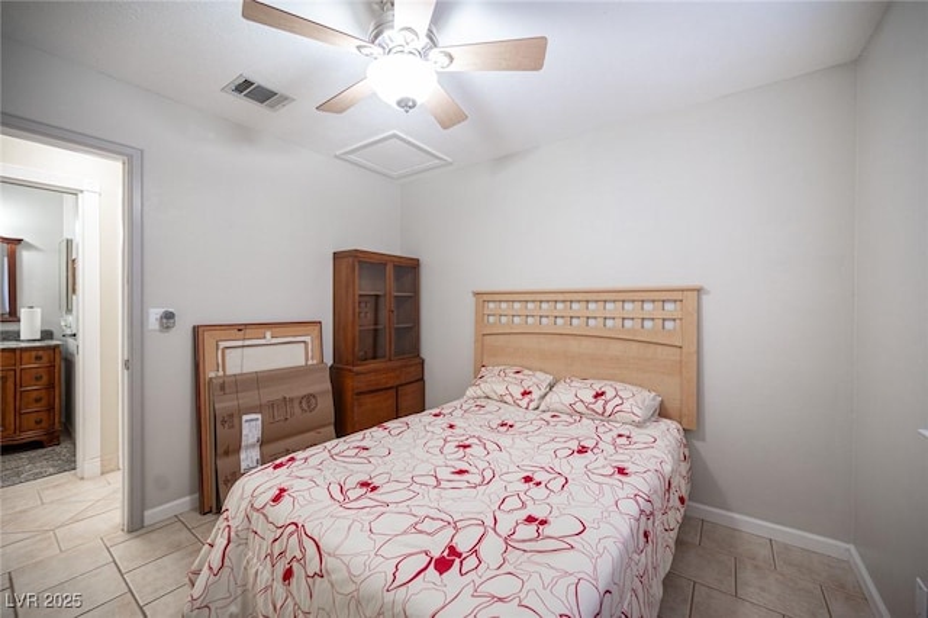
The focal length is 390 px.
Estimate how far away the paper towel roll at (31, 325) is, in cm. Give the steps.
Edge pixels: (30, 306), (30, 340)
Actual size ≈ 31.8 cm
Apparent size = 340 − 306 = 34 px
Distance from the camera = focal length × actual size / apparent size = 390 × 31.8 / 34 = 364.8 cm
